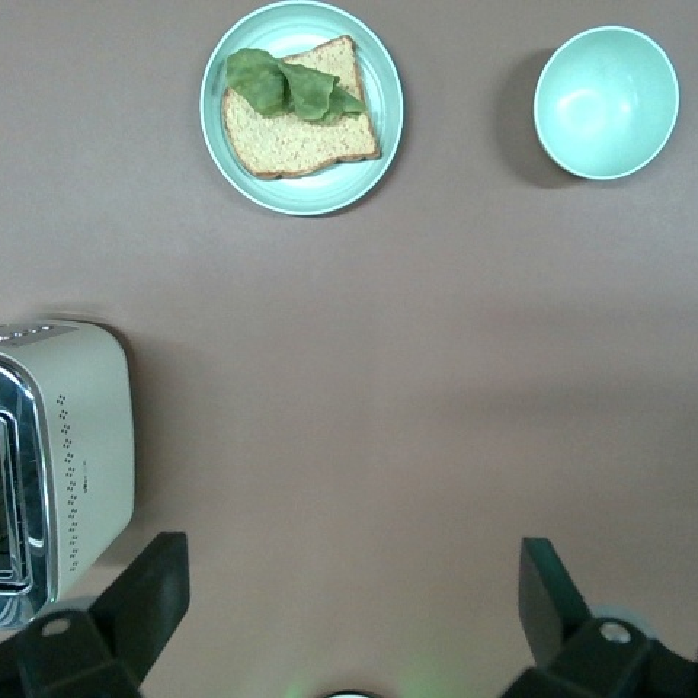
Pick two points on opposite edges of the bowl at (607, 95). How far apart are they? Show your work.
Physical span ≈ 13.2 cm
Opposite edges: (534, 103), (678, 103)
Span in the image = 678 − 534 = 144 px
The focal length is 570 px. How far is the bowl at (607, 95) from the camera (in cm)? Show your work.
Distance from the camera = focal length × physical span ÷ span in the image = 570 × 13.2 ÷ 144 = 52.2 cm
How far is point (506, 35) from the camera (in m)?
0.556
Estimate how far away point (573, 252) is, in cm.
59.8
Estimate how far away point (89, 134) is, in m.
0.571
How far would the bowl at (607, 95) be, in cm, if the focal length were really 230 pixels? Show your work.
Distance from the camera = focal length × physical span ÷ span in the image = 230 × 13.2 ÷ 144 = 21.1 cm
